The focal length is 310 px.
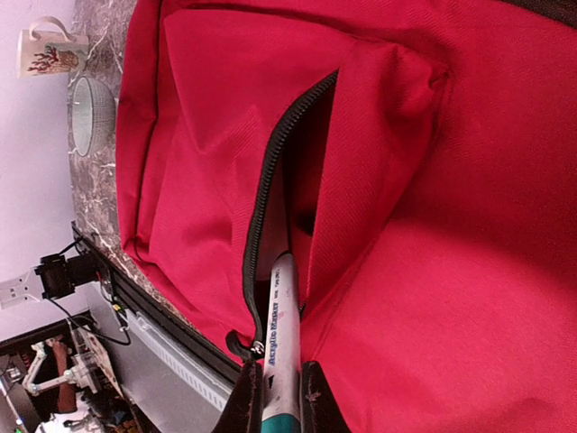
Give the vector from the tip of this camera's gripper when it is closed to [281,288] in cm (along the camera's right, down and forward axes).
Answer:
(0.0, -2.2, 3.6)

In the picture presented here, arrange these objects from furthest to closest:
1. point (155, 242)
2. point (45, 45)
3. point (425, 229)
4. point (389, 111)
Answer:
point (45, 45) → point (155, 242) → point (425, 229) → point (389, 111)

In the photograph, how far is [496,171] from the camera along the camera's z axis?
105mm

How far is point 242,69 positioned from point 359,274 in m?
0.12

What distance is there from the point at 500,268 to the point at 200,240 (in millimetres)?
188

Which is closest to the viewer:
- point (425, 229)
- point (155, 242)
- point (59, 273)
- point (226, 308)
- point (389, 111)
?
point (389, 111)

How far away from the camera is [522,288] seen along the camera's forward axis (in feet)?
0.34

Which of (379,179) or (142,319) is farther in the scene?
(142,319)

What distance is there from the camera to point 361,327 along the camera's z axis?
0.17 meters

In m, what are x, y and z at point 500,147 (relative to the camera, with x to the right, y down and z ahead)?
(0.089, -0.028, 0.100)

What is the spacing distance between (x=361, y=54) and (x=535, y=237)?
0.329 feet

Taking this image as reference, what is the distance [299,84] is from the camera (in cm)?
12.0

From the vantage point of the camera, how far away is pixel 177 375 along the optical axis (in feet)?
1.43

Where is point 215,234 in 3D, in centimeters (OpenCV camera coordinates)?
(-4.4, 1.1, 20.4)

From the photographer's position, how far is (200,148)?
0.528ft

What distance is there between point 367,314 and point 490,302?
0.228 feet

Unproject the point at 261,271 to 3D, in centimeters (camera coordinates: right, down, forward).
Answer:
(-0.9, 2.6, 14.5)

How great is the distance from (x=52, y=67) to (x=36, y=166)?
0.29 meters

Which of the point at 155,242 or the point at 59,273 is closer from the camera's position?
the point at 155,242

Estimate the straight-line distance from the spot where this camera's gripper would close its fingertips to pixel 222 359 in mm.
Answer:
286

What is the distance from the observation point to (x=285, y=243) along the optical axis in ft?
0.52

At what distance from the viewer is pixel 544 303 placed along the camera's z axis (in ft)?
0.31

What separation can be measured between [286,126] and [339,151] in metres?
0.02

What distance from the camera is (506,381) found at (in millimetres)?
108

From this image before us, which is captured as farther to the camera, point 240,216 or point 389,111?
point 240,216

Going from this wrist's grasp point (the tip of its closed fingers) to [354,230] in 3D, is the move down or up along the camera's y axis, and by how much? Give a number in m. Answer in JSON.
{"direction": "up", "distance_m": 0.047}

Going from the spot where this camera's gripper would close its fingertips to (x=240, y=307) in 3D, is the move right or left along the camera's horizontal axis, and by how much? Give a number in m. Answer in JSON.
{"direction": "left", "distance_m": 0.027}
